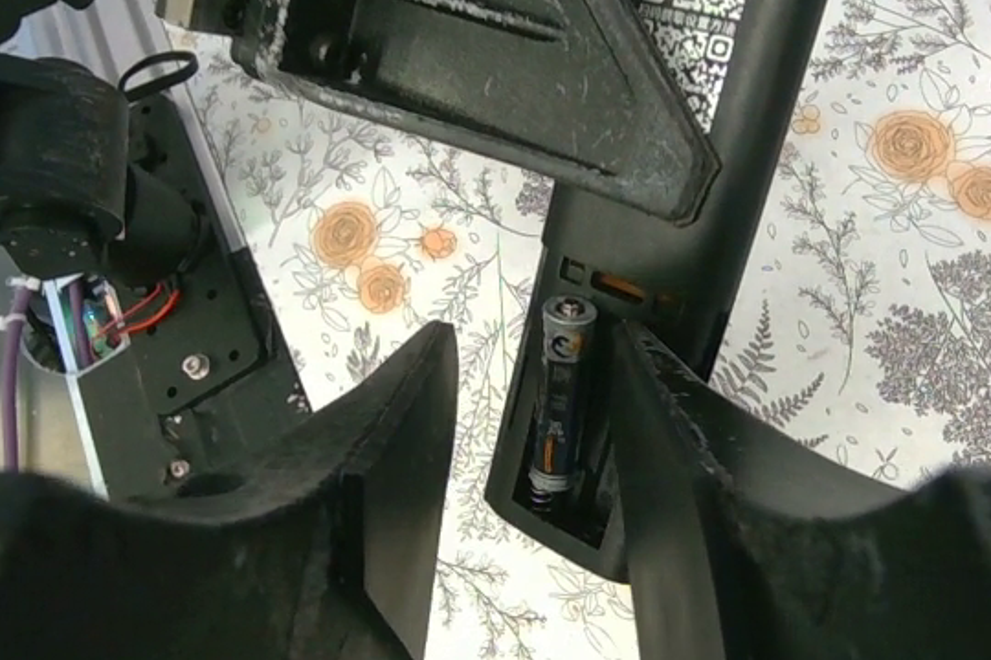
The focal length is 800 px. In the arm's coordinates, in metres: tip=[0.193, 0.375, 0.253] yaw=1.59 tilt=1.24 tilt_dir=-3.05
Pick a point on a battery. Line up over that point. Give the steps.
Battery: at (569, 314)
Where the gripper would land: (534, 340)
Offset right in the picture ≈ 0.007 m
Offset up in the picture ≈ 0.004 m
Picture right, in the arm's axes = (cos(yaw), sin(yaw)) = (cos(1.59), sin(1.59)) = (-0.019, 1.000)
Picture up, in the arm's axes = (-sin(yaw), cos(yaw)) = (-1.000, -0.019)
Move = offset right × picture right + offset up × picture up = 0.007 × (-0.019, 1.000) + 0.004 × (-1.000, -0.019) = (-0.004, 0.007) m
Goal = tip + move = (0.193, 0.375) + (-0.004, 0.007) = (0.189, 0.382) m
Length of the move = √((-0.004)² + 0.007²) = 0.008 m
Already lined up (within 0.02 m)? 0.008 < 0.02, so yes
